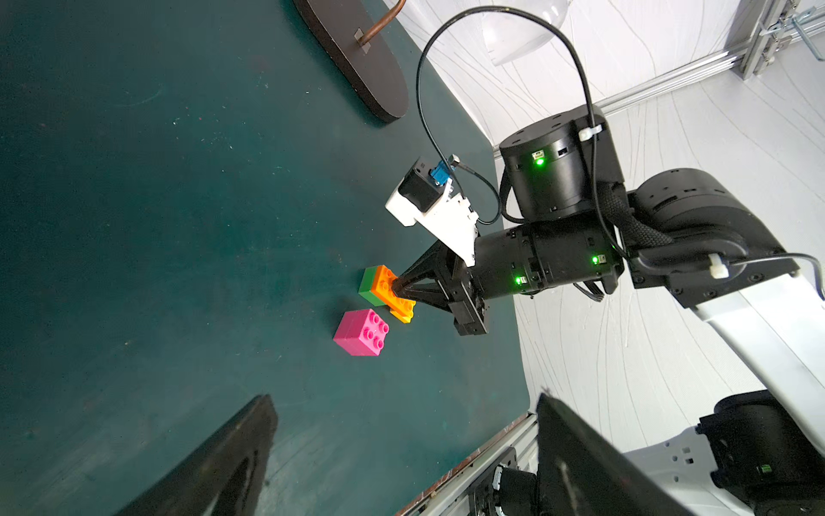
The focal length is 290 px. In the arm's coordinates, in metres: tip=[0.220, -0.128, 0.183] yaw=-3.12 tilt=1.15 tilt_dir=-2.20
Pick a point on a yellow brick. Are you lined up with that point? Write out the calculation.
Yellow brick: pixel (404, 317)
Spot straight below the gripper: (201, 387)
Gap right in the picture ≈ 0.200 m
Gap up in the picture ≈ 0.063 m
Picture right, in the arm's axes = (cos(yaw), sin(yaw)) = (cos(-3.12), sin(-3.12)) = (-1.000, -0.022)
Picture up, in the arm's axes = (-sin(yaw), cos(yaw)) = (0.022, -1.000)
Move = gap right × picture right + gap up × picture up = 0.200 × (-1.000, -0.022) + 0.063 × (0.022, -1.000) = (-0.199, -0.067) m
Goal = tip + move = (0.220, -0.128) + (-0.199, -0.067) = (0.021, -0.195) m
Distance to move = √((-0.199)² + (-0.067)²) = 0.210 m
Lined up (within 0.02 m)? 0.210 ≥ 0.02, so no
